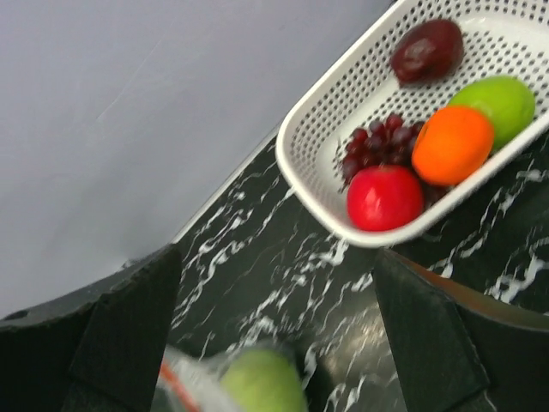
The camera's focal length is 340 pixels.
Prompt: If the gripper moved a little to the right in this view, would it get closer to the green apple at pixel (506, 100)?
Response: Yes.

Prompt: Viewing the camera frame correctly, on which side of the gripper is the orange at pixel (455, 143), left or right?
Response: Right.

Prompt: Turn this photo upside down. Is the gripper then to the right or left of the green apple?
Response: Right.

